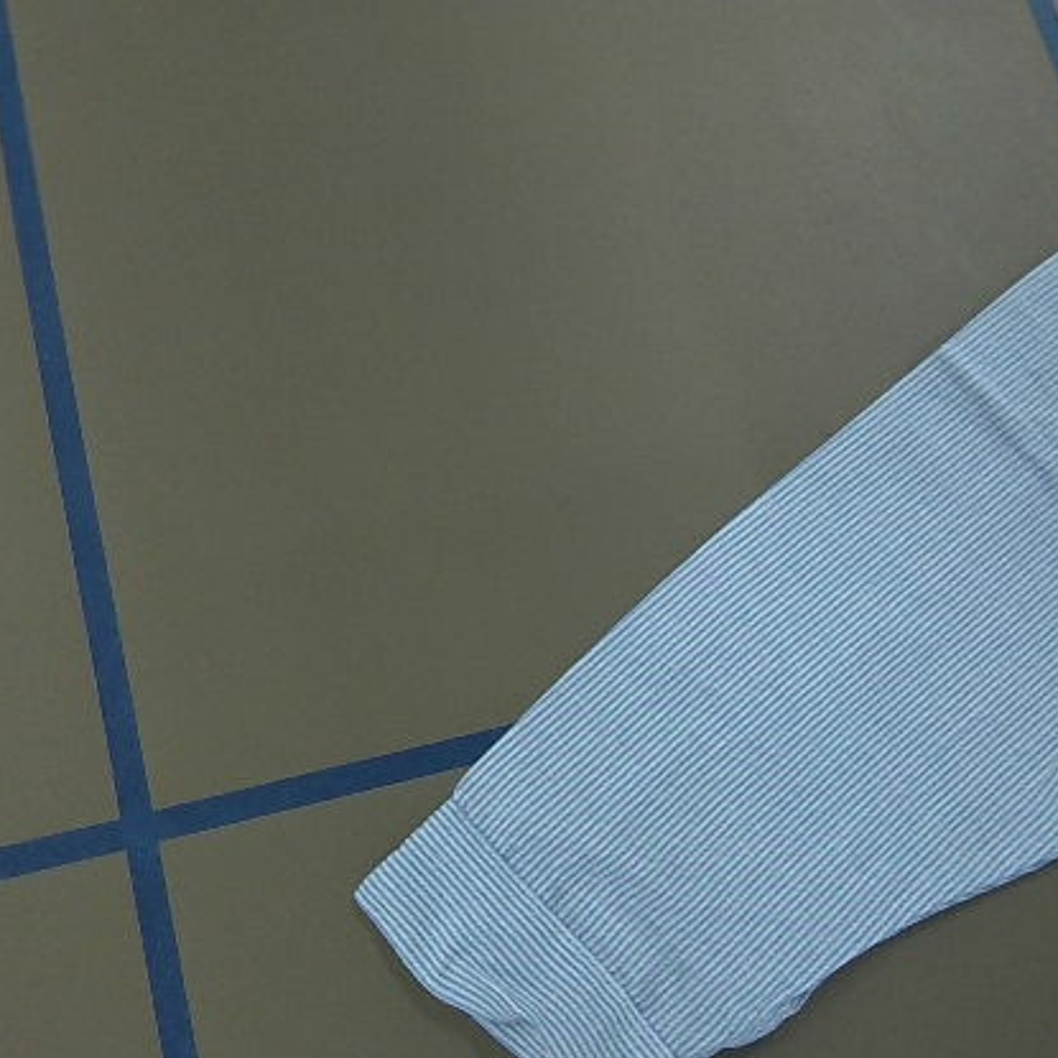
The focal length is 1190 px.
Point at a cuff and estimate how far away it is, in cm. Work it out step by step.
Pixel: (480, 942)
Edge pixels: (482, 1023), (574, 938)
Size in pixels = √((574 - 482)² + (1023 - 938)²) = 125 px
Physical size ≈ 3.8 cm
Distance = focal length · physical size / size in pixels = 1190 · 3.8 / 125 = 36.2 cm
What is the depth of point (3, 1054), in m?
0.351
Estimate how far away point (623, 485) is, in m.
0.412
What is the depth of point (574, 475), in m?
0.411
